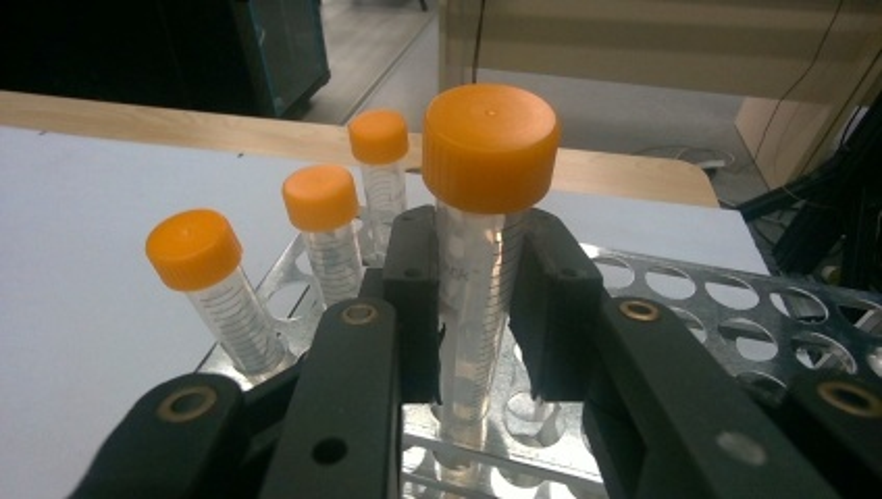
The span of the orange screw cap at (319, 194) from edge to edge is 1.9 cm.
